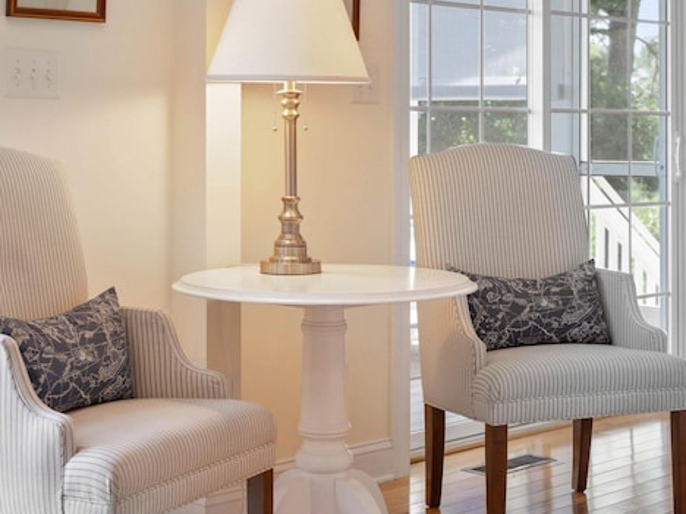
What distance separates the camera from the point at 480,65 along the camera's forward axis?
14.0 feet

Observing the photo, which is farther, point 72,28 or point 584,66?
point 584,66

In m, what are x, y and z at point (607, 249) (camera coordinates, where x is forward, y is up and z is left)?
(4.82, 0.03, -1.03)

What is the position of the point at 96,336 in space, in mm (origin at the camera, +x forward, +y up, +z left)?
(2650, -171, 533)

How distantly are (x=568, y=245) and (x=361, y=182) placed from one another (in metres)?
0.65

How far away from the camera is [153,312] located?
2820 mm

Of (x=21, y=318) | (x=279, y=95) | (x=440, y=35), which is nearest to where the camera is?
(x=21, y=318)

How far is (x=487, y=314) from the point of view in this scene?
3.35 meters

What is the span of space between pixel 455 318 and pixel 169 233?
803 mm

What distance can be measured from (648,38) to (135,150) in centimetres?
255

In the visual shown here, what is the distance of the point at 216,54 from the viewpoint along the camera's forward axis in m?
2.98

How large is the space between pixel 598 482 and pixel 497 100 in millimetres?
1374

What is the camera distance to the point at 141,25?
10.6ft

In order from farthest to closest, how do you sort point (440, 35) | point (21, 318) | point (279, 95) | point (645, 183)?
point (645, 183)
point (440, 35)
point (279, 95)
point (21, 318)

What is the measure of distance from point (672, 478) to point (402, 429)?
827mm

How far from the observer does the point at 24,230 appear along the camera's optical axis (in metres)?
2.70

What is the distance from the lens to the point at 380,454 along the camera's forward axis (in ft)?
12.6

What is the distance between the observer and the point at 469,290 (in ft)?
9.47

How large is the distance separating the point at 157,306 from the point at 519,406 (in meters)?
0.99

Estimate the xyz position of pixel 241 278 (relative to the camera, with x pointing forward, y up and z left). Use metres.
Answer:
(2.93, -0.05, 0.24)

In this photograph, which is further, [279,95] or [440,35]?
[440,35]

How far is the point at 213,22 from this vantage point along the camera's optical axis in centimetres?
322

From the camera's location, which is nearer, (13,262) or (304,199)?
(13,262)
